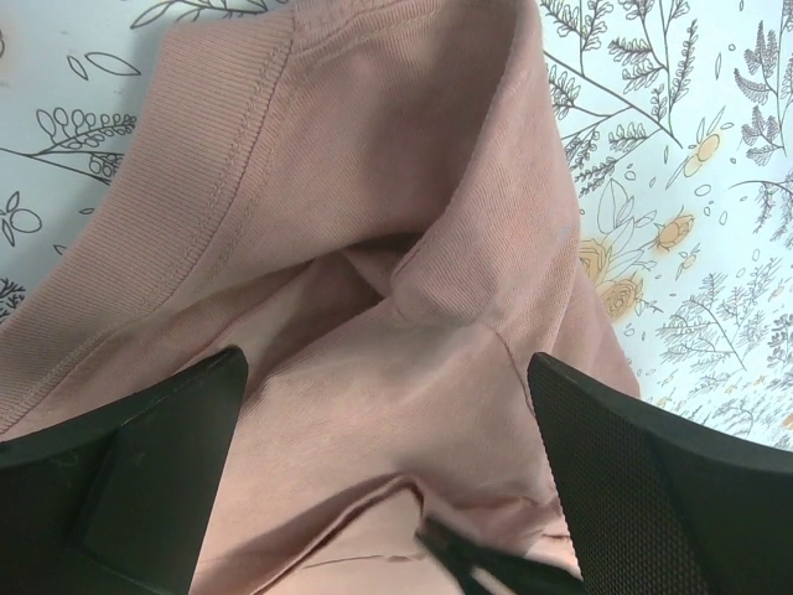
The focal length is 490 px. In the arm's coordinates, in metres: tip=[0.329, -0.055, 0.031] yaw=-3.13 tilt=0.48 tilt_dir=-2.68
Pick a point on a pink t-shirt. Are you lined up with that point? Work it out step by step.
Pink t-shirt: pixel (372, 223)
Where the gripper would land: (362, 330)
Gap right in the image ≈ 0.003 m
Gap up in the image ≈ 0.040 m
Image right, in the arm's axes = (cos(yaw), sin(yaw)) = (cos(-3.13), sin(-3.13)) = (-1.000, -0.012)
Image up, in the arm's axes = (-sin(yaw), cos(yaw)) = (0.012, -1.000)
Move = gap right * image right + gap up * image up = 0.003 * (-1.000, -0.012) + 0.040 * (0.012, -1.000) = (-0.003, -0.040) m
Goal = tip + move = (0.329, -0.055) + (-0.003, -0.040) = (0.326, -0.095) m
Length of the move = sqrt((-0.003)^2 + (-0.040)^2) = 0.040 m
Lined up (within 0.02 m)? 0.040 >= 0.02, so no
